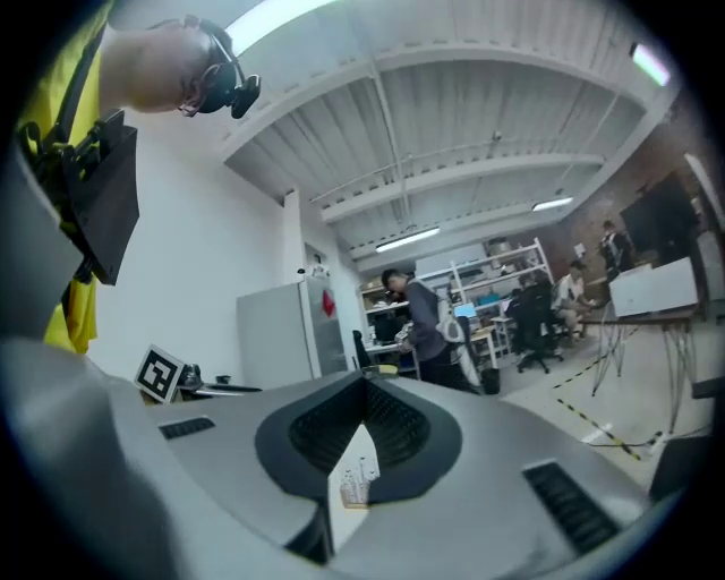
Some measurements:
Q1. Is the spot at (450, 192) less than 100 cm away from where the picture was taken?
A1. No.

Q2. Is the spot at (358, 306) less than 230 cm away from where the picture was taken?
A2. No.

Q3. Is the spot at (435, 337) less than 70 cm away from where the picture was taken?
A3. No.

Q4. Is the spot at (314, 221) less than 90 cm away from where the picture was taken?
A4. No.

Q5. Is the spot at (310, 265) less than 400 cm away from where the picture was taken?
A5. Yes.

